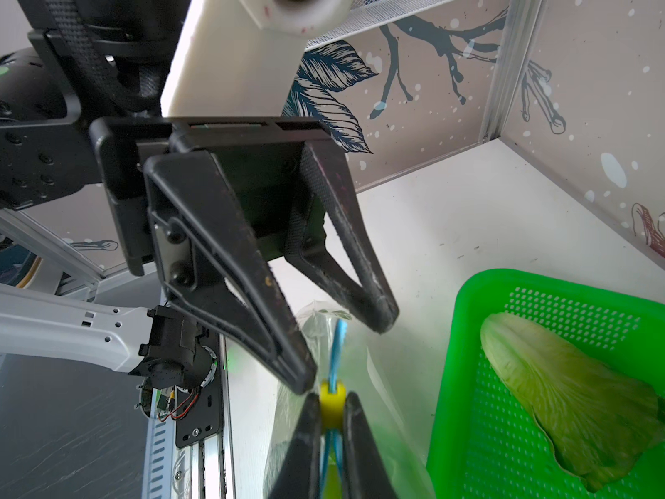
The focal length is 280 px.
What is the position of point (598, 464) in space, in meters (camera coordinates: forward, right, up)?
(0.268, 0.250, -0.189)

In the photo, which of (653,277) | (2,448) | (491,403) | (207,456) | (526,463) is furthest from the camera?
(2,448)

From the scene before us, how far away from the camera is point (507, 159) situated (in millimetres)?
631

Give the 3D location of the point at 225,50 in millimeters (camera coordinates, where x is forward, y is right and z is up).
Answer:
(99, -38, 67)

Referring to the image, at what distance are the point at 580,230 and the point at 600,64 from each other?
0.862 feet

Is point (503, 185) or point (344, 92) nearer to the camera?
point (344, 92)

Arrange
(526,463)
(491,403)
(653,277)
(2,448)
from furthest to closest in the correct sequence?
(2,448) > (653,277) > (491,403) > (526,463)

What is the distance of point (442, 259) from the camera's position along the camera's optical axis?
519 mm

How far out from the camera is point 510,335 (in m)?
0.353

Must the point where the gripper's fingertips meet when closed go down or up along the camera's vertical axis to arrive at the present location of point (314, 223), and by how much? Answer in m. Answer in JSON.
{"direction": "up", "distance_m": 0.062}

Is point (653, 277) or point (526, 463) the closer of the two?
point (526, 463)

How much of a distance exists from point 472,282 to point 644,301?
0.181m

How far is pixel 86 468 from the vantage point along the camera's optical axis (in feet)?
1.406

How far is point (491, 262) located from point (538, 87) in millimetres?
381

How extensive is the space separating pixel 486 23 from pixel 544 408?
62.5 cm

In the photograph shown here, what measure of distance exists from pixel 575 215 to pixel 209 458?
726 millimetres

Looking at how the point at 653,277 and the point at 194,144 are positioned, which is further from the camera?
the point at 653,277

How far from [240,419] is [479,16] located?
791mm

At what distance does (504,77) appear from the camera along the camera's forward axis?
0.621m

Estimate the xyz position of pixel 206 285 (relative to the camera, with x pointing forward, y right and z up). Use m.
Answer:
(0.122, -0.055, -0.015)

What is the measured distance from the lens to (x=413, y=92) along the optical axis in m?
0.600

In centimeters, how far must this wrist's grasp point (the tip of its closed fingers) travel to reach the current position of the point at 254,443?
39.9

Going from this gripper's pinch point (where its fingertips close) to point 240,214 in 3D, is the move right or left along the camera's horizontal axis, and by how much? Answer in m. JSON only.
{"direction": "left", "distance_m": 0.031}

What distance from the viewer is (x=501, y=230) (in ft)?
1.746

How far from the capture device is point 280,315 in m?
0.088

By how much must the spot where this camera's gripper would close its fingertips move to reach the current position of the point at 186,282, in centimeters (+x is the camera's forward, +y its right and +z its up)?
(2.3, -6.2, 3.6)

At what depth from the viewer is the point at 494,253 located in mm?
508
